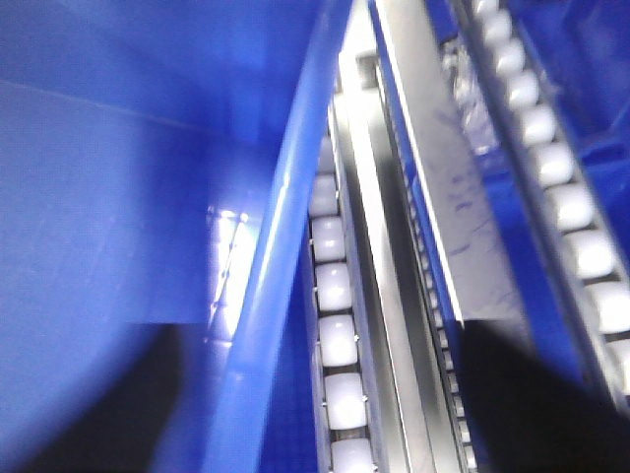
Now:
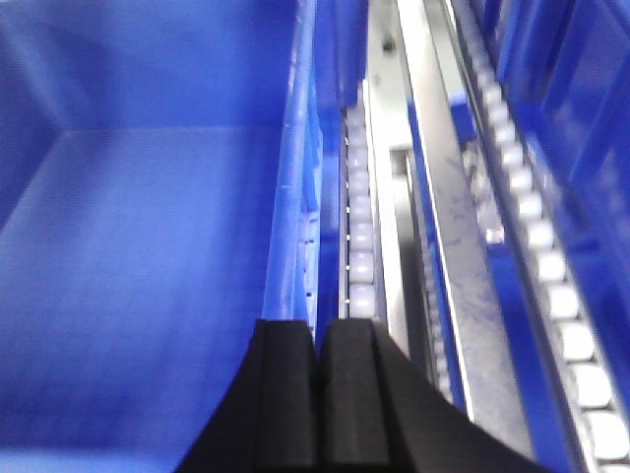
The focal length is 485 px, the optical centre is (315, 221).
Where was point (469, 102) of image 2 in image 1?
[457, 6]
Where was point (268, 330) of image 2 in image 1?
on the gripper
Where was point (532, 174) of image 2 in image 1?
[553, 112]
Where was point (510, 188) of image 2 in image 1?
[525, 136]
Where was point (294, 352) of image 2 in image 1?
on the gripper
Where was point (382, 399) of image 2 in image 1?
on the gripper
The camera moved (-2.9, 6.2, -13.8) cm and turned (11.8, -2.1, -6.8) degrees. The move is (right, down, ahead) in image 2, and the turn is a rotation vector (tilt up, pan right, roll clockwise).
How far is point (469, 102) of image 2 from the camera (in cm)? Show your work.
Match in image 1: (457, 6)
Lens distortion: small
With the camera's turn undone = (457, 6) rotated by (-11.8, 2.1, 6.8) degrees = (485, 133)
Parallax in y = 133 − 102 = 31 px
Pixels from centre = 133 − 221 = -88 px
Depth = (focal length × move down − pixels from centre × move ahead) / parallax = (485 × 6.2 − (-88) × (-13.8)) / 31 = (3007 − 1214.4) / 31 = 1792.6 / 31 = 57.8 cm
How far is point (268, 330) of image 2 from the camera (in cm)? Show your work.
Match in image 1: it moves with the camera, so can't triangulate
Depth by eye ≈ 10.8 cm
